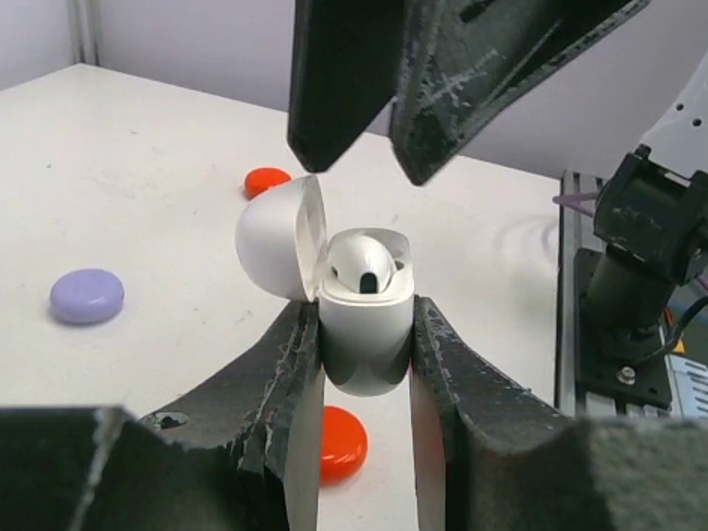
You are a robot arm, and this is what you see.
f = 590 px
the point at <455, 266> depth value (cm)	54.6
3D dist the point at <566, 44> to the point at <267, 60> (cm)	73.5
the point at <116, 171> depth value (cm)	60.8
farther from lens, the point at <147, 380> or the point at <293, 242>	point at <147, 380>
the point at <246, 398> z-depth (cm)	8.5
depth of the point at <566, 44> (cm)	13.4
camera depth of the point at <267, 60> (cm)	81.0
